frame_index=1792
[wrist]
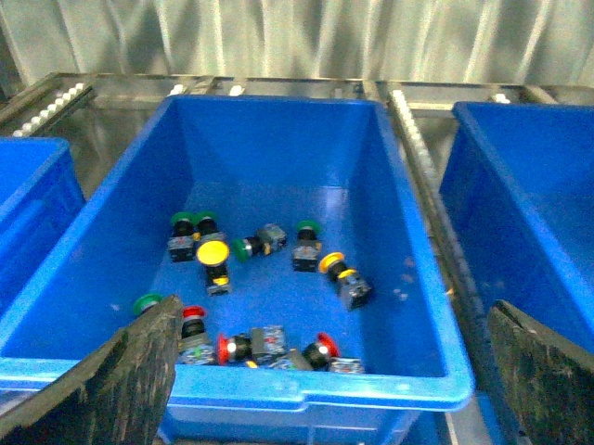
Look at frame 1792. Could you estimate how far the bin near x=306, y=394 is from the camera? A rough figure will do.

approx. 9 inches

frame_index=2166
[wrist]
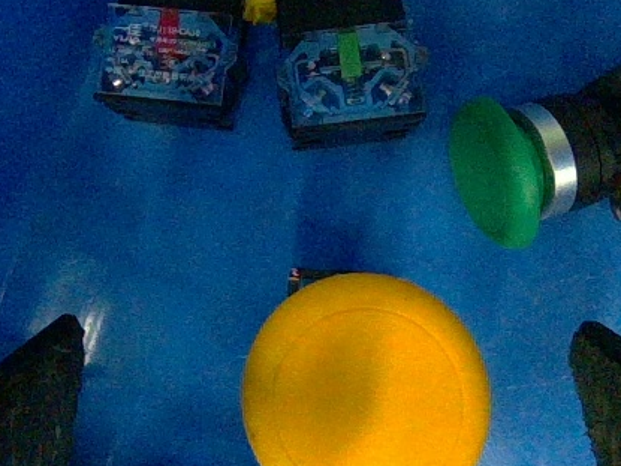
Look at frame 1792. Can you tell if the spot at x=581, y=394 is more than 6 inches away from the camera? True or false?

false

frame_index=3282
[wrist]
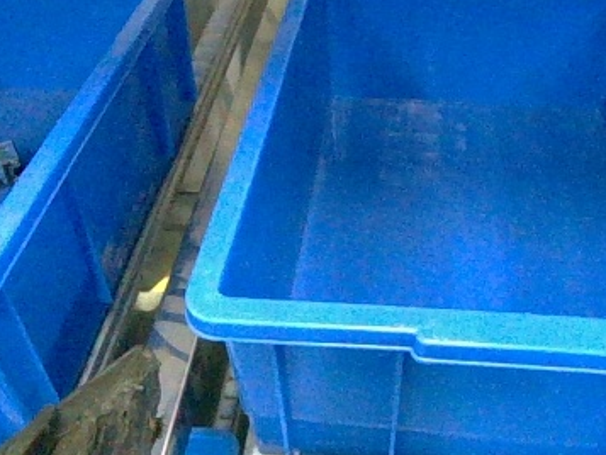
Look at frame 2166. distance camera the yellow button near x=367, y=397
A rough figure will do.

approx. 4 inches

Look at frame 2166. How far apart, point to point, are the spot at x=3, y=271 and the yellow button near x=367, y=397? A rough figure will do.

approx. 5 inches

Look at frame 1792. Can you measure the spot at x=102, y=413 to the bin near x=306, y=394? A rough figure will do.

approx. 7 inches

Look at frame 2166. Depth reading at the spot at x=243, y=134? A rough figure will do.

approx. 7 inches

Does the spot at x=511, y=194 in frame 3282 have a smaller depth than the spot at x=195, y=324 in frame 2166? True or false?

false

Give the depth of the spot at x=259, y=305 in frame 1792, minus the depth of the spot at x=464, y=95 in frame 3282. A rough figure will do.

-11 inches

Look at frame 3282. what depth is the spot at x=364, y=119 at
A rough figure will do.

approx. 30 inches

